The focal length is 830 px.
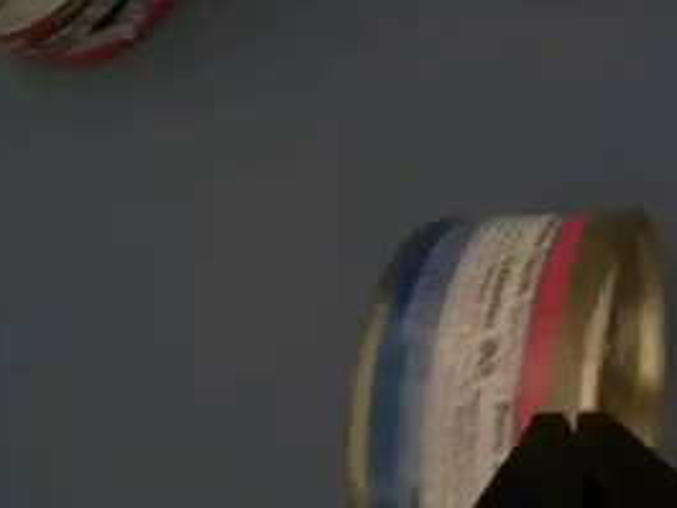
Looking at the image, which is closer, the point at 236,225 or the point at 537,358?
the point at 537,358

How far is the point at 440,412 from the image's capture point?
0.472ft

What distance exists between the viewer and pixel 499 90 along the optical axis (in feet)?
0.72

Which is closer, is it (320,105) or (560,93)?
(560,93)

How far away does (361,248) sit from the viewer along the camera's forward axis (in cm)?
23.3

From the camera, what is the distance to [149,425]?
0.26 m

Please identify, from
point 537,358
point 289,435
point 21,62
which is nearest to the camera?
point 537,358

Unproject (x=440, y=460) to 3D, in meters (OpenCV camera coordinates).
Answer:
(0.018, 0.036, 0.143)

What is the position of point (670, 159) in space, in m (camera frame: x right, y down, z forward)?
(0.084, -0.024, 0.200)

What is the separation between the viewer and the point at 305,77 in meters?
0.24

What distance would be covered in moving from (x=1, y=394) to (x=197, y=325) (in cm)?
7.4

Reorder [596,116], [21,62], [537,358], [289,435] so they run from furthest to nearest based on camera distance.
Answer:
[21,62] > [289,435] > [596,116] > [537,358]

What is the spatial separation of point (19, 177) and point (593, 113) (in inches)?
7.01

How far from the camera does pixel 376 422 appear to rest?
0.494ft

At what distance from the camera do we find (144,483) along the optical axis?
258mm

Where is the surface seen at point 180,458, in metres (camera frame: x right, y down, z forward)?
(-0.045, 0.061, 0.253)

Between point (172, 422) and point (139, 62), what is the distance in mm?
107

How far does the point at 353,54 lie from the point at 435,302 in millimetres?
107

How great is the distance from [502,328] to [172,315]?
0.14 m

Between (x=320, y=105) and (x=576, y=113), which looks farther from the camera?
(x=320, y=105)

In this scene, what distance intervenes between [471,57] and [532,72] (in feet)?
0.06

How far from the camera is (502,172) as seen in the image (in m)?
0.22

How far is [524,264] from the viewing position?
14.8 centimetres
